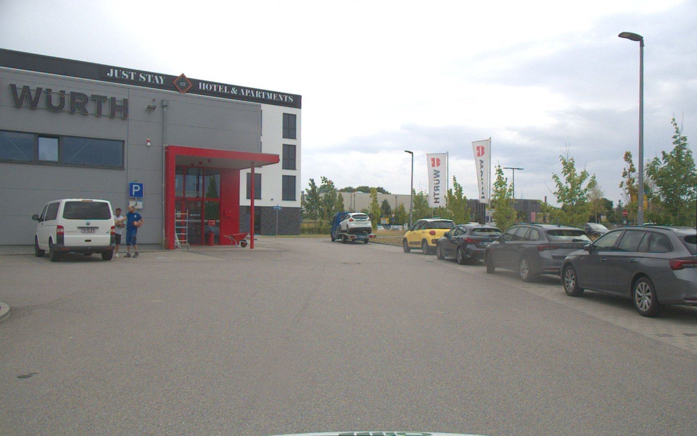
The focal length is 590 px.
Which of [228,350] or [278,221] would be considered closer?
[228,350]

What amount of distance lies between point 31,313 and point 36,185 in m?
15.9

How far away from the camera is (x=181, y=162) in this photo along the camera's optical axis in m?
28.9

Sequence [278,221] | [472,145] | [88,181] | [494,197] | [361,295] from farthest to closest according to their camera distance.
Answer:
[278,221] > [472,145] > [494,197] > [88,181] > [361,295]

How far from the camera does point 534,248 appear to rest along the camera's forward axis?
591 inches

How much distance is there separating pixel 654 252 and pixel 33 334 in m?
9.45

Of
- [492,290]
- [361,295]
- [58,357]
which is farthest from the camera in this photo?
[492,290]

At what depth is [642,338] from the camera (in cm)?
786

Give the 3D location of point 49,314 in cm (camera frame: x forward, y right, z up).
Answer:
(919, -477, -150)

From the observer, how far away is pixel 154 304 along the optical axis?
10389 mm

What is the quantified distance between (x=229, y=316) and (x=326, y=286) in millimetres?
4525

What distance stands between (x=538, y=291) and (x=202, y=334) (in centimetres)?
822

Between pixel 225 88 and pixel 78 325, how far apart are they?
53.3m

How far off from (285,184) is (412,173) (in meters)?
27.2

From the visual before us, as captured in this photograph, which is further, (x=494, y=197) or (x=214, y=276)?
(x=494, y=197)

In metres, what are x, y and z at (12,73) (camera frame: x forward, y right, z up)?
(22.71, -13.22, 5.19)

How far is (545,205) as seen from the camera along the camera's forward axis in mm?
27266

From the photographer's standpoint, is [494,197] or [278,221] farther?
[278,221]

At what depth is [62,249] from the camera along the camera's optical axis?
18414 mm

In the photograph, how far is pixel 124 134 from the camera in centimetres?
2507

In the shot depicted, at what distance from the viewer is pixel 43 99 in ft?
76.4

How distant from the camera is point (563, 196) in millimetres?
26203

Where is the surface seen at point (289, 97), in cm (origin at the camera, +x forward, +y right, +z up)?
(6320, -694, 1203)
